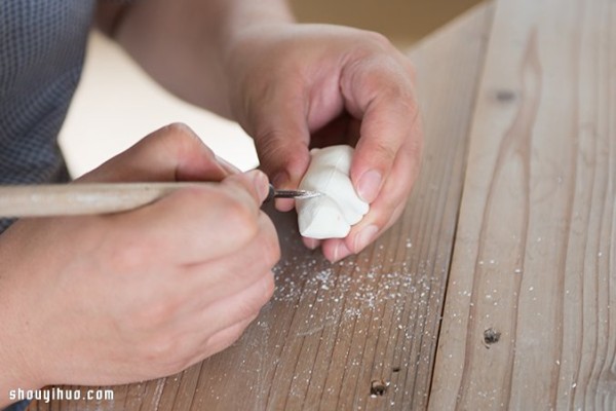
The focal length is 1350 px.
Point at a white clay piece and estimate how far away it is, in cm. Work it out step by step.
Location: (333, 196)
Opposite edges: (326, 237), (333, 146)
Size in the image = √((333 − 326)² + (237 − 146)²) = 91 px
Real size ≈ 4.3 cm
Depth = focal length × real size / size in the image = 1350 × 4.3 / 91 = 63.8 cm
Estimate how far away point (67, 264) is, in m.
0.54
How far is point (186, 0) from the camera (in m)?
0.83
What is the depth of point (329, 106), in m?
0.70
